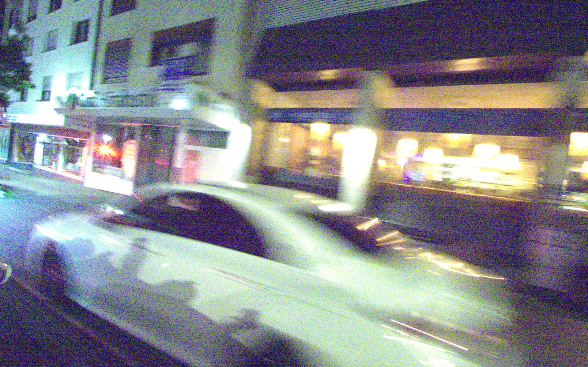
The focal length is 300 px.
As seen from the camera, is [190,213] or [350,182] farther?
[350,182]

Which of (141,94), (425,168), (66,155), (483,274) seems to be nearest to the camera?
(483,274)

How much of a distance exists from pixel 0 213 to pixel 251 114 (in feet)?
21.4

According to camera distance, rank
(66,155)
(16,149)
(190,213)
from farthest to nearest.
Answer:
(16,149) → (66,155) → (190,213)

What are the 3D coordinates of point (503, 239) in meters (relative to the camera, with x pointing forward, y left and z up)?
(5.77, -3.97, -0.88)

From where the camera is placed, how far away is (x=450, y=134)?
698cm

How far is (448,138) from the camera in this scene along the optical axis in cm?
835

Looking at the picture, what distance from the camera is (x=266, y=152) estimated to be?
9.80m

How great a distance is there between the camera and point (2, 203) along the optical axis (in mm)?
8067

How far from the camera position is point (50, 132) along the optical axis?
17751mm

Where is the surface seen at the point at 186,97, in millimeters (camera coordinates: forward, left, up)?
(5391, 1936, 1614)

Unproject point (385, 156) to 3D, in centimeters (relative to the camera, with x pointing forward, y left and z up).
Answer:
(802, -240, 91)

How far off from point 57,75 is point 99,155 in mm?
6719

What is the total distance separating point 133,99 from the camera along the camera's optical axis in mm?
9730

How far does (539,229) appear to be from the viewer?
17.4 feet

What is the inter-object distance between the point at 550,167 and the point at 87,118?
17.3m

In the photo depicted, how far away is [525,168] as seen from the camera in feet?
41.6

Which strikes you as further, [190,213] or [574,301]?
[574,301]

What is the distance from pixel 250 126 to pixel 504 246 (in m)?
6.99

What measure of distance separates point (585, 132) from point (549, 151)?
0.62m

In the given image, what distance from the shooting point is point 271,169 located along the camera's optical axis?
10.0 metres

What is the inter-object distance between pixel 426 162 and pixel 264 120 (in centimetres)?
905

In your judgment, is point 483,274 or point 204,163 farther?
point 204,163
